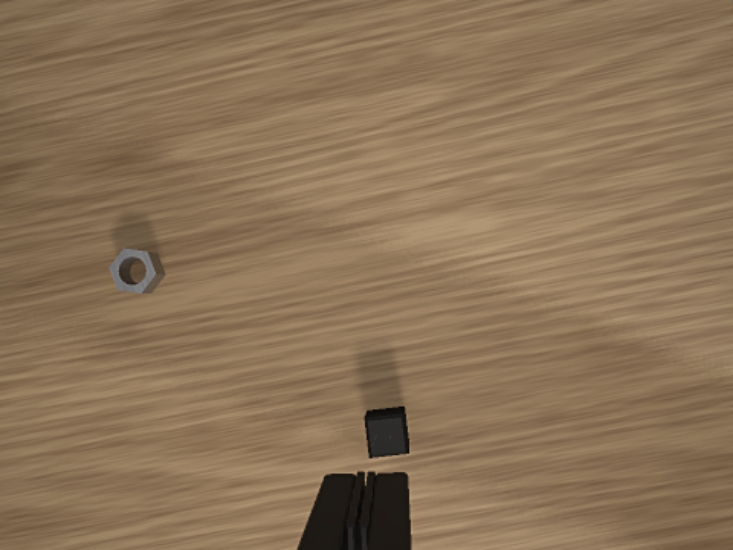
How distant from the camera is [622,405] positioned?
0.808 feet

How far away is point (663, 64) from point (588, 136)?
1.87 inches

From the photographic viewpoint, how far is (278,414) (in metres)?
0.260

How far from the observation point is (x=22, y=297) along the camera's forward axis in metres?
0.272

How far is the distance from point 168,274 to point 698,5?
0.905 ft

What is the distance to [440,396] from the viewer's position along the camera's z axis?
25.3 cm

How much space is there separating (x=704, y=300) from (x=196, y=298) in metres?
0.234

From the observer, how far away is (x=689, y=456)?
0.243m

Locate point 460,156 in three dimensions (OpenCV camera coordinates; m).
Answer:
(0.044, -0.055, 0.256)

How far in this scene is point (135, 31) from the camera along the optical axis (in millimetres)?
271

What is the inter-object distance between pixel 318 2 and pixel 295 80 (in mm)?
39

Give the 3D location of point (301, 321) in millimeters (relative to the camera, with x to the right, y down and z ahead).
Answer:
(-30, 22, 260)

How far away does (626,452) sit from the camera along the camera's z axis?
246mm

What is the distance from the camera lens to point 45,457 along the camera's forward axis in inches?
10.57

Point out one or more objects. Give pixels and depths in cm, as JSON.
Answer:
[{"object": "nut", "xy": [124, 268], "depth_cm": 26.2}, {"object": "cube", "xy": [387, 431], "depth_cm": 23.8}]
